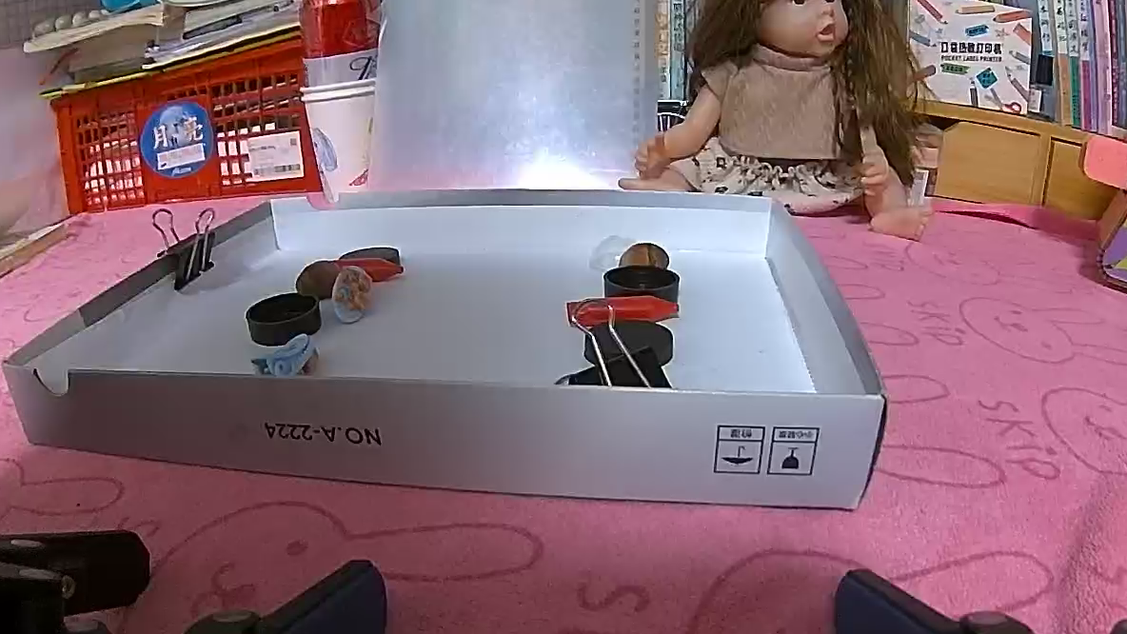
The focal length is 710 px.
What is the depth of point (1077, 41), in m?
0.477
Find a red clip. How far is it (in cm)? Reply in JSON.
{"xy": [642, 307], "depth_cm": 29.6}
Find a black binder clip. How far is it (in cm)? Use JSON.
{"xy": [193, 252], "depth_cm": 31.1}
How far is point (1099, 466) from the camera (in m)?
0.211
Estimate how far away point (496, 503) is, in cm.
19.3
